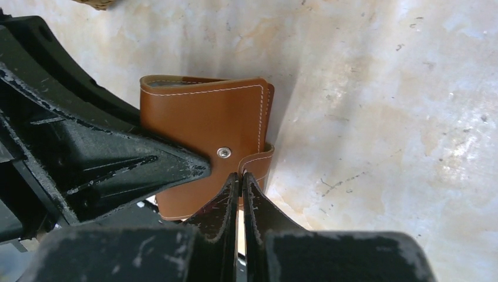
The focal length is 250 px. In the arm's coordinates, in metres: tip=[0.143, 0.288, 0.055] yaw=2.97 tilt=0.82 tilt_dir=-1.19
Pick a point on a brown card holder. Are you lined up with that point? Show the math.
Brown card holder: at (208, 113)
Spot straight below the gripper: (261, 166)
Error right in the image ≈ -0.016 m
Error up in the image ≈ 0.038 m
Image right, in the arm's axes = (cos(yaw), sin(yaw)) = (cos(2.97), sin(2.97)) = (-0.985, 0.171)
Image up, in the arm's axes = (-sin(yaw), cos(yaw)) = (-0.171, -0.985)
Move = error right × image right + error up × image up = -0.016 × (-0.985, 0.171) + 0.038 × (-0.171, -0.985) = (0.009, -0.040) m
Goal = tip + move = (0.143, 0.288) + (0.009, -0.040) = (0.152, 0.248) m
Length of the move = √(0.009² + (-0.040)²) = 0.041 m
Lined up (within 0.02 m)? 0.041 ≥ 0.02, so no
